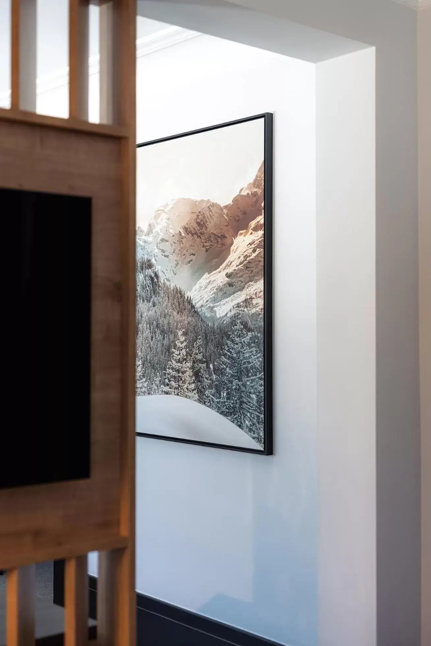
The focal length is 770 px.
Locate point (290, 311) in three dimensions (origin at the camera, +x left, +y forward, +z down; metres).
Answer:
(-0.31, 3.23, -0.05)

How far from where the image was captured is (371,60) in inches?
108

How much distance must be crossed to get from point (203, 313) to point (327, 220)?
0.93 metres

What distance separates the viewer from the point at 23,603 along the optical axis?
2035mm

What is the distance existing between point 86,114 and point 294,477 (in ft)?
5.83

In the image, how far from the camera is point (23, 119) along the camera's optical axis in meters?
1.95

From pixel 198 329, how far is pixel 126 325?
4.89 ft

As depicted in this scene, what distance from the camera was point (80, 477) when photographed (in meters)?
2.06

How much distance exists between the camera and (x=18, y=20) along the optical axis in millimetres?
1937

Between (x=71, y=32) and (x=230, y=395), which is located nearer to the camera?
(x=71, y=32)

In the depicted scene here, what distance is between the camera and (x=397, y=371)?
2.81 metres

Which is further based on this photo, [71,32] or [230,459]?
[230,459]

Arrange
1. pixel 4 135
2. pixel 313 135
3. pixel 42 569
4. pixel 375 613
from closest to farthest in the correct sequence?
pixel 4 135, pixel 375 613, pixel 313 135, pixel 42 569

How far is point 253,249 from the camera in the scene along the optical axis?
333 centimetres

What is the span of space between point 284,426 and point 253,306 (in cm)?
53

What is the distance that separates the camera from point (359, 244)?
9.00 feet

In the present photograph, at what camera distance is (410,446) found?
9.39 feet

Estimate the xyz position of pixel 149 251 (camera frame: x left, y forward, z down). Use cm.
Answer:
(33, 389, -36)

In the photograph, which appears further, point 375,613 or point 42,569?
point 42,569

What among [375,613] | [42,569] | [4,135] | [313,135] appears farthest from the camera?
[42,569]

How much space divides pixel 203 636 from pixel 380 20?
107 inches

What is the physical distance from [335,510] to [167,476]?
123cm

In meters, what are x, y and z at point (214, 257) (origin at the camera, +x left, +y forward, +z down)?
(0.01, 3.51, -0.30)
